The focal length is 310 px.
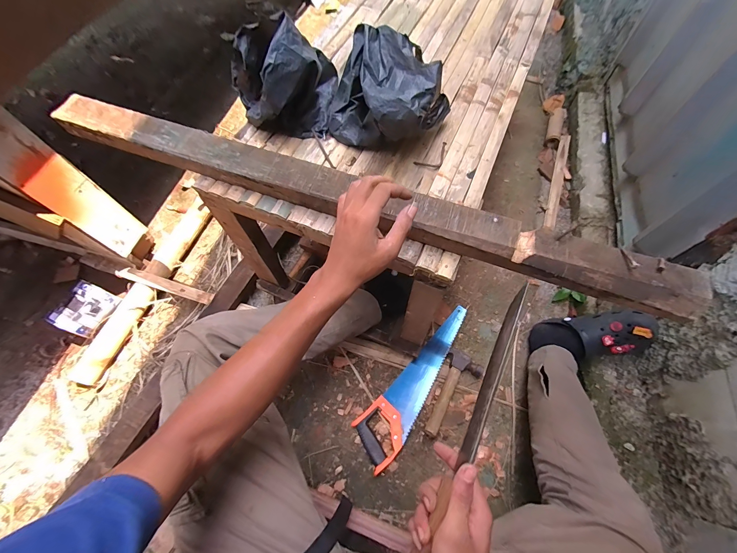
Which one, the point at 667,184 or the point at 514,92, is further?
the point at 667,184

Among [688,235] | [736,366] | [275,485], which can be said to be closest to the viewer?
[275,485]

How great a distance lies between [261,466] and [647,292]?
1.844 ft

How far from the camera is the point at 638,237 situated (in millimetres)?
769

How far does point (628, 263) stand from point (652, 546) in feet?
1.22

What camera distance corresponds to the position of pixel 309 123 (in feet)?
1.86

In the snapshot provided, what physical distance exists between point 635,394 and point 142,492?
912 mm

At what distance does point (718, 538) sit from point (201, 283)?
3.931ft

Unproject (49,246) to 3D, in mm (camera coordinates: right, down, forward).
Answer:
(-1079, -101, 1048)

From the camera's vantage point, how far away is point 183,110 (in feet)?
4.25

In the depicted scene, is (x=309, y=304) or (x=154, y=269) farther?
(x=154, y=269)

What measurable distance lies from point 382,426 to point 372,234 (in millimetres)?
573

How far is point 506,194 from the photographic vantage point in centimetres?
106.0

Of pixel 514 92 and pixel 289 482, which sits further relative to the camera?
pixel 514 92

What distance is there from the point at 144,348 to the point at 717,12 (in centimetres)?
160.6

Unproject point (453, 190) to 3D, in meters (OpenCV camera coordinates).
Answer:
(0.141, -0.142, 0.513)

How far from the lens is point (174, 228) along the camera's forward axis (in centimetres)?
96.5

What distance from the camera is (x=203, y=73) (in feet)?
4.34

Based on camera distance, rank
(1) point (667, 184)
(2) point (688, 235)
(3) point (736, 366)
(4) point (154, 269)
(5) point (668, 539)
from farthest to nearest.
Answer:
(4) point (154, 269), (1) point (667, 184), (2) point (688, 235), (5) point (668, 539), (3) point (736, 366)

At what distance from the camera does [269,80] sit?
0.48 m

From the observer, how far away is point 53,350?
0.87 m

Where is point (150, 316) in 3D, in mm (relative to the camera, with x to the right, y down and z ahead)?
(-625, 114, 886)

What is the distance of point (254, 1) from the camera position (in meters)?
1.67
